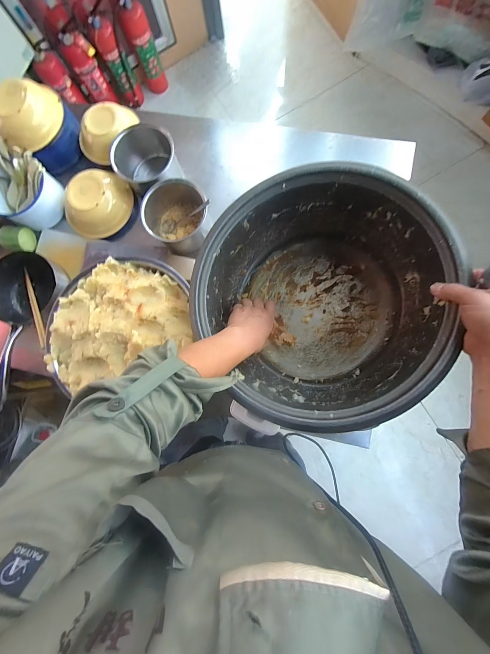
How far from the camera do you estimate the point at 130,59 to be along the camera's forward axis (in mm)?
1497

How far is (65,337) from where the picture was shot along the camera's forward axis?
0.556 m

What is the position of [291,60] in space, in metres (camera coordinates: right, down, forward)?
(0.289, -1.660, 1.682)

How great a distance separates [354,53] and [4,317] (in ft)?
7.169

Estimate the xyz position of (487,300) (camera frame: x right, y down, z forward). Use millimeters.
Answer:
(301, -33, 335)

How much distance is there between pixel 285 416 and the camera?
1.433ft

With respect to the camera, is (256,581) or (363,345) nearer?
(256,581)

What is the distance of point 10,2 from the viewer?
111.0cm

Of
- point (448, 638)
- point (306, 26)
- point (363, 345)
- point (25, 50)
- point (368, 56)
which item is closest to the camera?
point (448, 638)

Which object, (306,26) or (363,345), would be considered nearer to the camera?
(363,345)

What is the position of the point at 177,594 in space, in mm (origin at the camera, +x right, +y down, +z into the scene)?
(-38, 150, 151)

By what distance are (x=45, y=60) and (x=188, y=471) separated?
6.394 feet

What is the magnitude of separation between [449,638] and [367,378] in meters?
0.369

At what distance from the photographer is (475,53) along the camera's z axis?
1.406 metres

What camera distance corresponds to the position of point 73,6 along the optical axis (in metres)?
1.276

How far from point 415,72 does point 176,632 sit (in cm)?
233.7

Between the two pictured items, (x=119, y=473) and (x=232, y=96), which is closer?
(x=119, y=473)

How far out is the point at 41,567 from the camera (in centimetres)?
15.0

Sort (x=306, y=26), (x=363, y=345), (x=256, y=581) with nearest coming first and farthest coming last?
(x=256, y=581) → (x=363, y=345) → (x=306, y=26)

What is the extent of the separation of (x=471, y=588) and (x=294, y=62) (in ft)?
7.781

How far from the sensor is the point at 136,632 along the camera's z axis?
0.462 feet

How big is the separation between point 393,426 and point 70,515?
1581 mm

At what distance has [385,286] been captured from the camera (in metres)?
0.545
